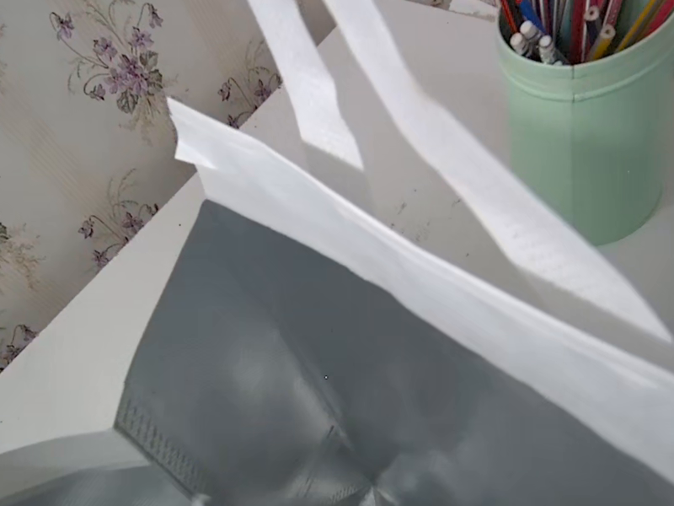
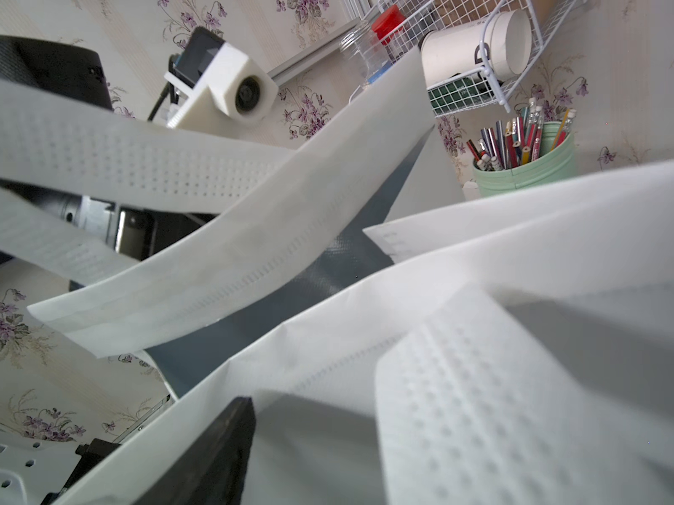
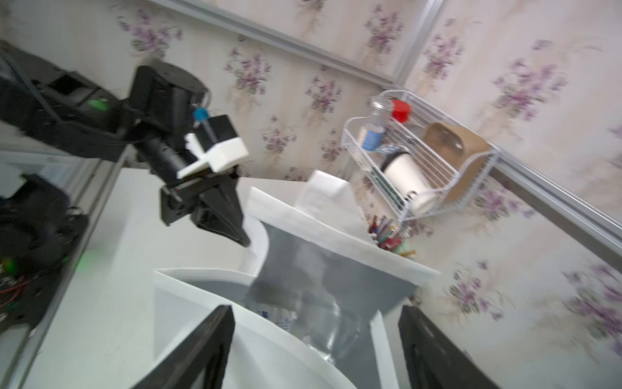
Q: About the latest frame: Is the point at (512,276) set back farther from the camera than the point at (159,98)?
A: Yep
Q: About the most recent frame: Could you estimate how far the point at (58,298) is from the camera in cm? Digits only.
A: 34.8
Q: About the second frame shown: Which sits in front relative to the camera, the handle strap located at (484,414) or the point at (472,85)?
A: handle strap located at (484,414)
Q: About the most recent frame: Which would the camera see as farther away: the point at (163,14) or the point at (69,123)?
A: point at (163,14)
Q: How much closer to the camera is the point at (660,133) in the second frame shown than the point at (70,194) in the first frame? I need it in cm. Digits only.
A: 27.4
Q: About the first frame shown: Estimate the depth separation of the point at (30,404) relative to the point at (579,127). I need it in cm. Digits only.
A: 18.8
